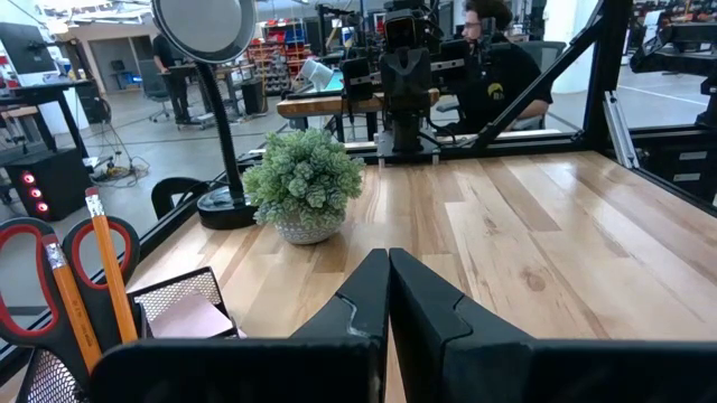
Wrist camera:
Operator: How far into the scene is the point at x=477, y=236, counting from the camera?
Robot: Looks like 0.45 meters.
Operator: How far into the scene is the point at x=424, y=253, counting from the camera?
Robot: Looks like 0.43 meters.
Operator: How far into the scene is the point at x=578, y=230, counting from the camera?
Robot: Looks like 0.44 meters.
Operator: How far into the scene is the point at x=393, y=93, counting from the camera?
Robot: Looks like 0.58 meters.
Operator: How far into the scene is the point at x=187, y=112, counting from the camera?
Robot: Looks like 5.16 meters.
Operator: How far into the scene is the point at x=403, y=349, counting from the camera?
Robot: Looks like 0.08 meters.
